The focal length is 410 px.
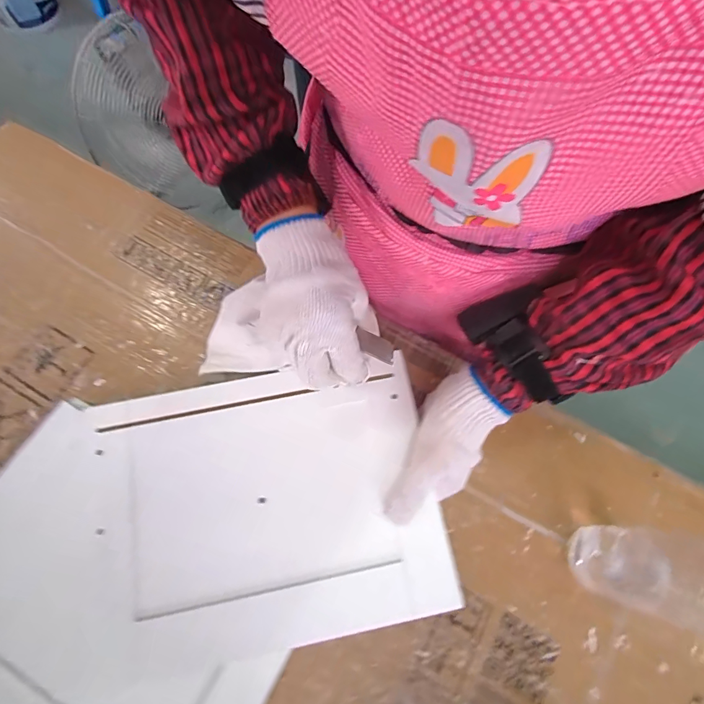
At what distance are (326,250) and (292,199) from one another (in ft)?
0.151

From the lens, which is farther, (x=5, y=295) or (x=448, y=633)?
(x=5, y=295)

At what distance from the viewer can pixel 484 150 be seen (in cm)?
16.7

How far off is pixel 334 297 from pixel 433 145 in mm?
148

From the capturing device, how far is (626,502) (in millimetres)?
383

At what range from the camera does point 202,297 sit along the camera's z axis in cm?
45.1

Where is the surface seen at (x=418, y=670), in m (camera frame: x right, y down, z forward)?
(0.054, 0.259, 0.332)

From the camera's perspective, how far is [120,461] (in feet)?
1.153

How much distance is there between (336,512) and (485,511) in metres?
0.138

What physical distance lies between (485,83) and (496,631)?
0.391 metres

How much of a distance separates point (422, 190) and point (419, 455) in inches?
7.85

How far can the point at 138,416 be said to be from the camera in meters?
0.365

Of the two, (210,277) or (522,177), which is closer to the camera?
(522,177)

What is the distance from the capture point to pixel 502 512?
1.222 feet

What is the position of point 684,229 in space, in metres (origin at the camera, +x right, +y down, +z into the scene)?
(0.194, -0.071, 0.241)

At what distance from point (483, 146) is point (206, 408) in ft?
1.002

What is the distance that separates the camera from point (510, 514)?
37.4 centimetres

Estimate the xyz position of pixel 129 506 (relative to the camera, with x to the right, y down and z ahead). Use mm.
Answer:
(-183, 127, 340)

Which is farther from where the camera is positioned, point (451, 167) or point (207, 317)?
point (207, 317)

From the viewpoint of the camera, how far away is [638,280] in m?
0.259

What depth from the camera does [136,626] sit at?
309mm

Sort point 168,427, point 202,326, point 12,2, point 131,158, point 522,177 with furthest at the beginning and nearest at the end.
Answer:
1. point 12,2
2. point 131,158
3. point 202,326
4. point 168,427
5. point 522,177

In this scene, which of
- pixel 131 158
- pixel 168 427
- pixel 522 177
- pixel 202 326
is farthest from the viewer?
pixel 131 158
